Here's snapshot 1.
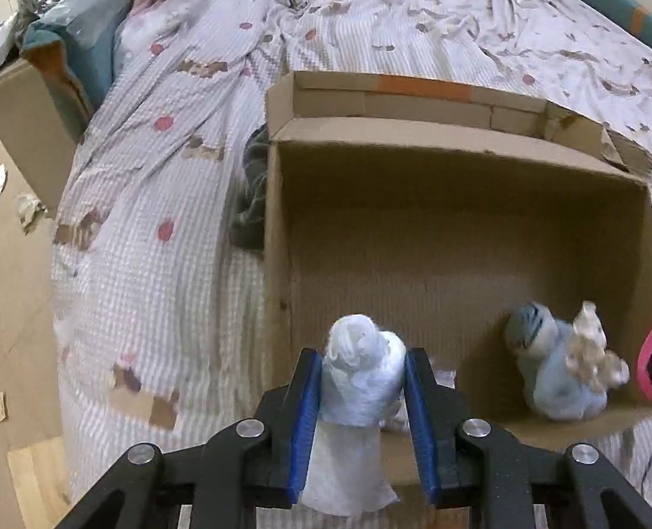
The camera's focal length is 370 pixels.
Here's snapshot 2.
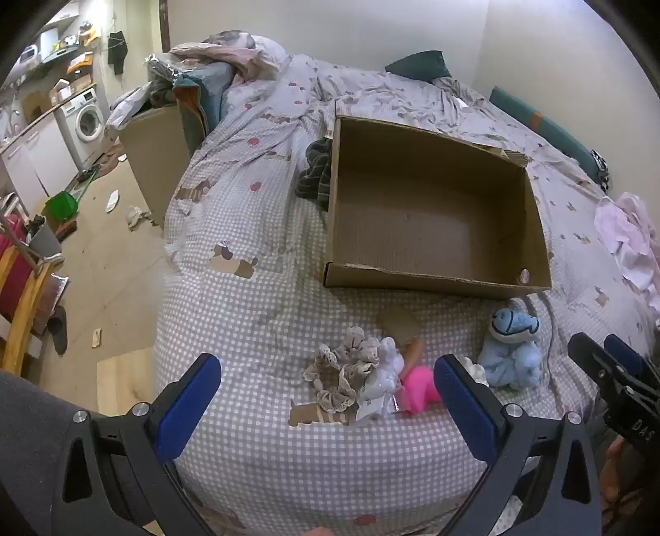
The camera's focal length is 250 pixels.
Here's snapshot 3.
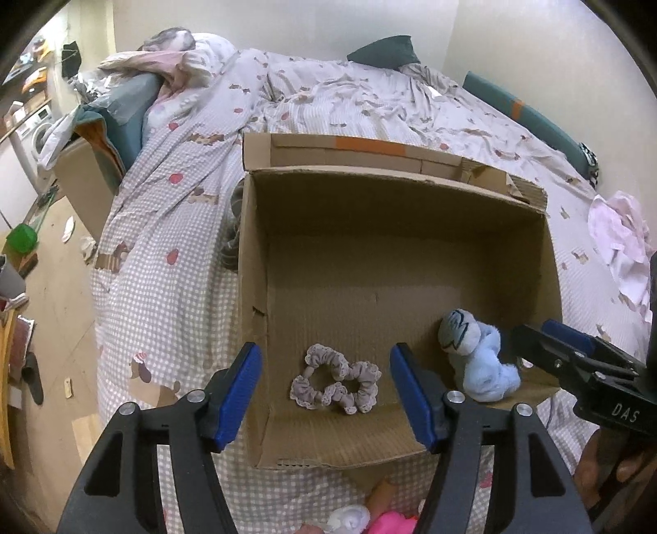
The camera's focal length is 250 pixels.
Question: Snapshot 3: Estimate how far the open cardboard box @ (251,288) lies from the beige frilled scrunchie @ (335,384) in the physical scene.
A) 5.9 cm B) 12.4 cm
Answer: B

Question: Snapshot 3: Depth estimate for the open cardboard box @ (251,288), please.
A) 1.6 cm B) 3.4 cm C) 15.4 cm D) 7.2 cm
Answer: C

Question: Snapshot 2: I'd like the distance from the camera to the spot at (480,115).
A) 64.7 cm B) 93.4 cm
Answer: B

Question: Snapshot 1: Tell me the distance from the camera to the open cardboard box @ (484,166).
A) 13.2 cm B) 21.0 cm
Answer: B

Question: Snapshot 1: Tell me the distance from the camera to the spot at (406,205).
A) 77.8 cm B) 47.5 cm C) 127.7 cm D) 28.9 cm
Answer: D

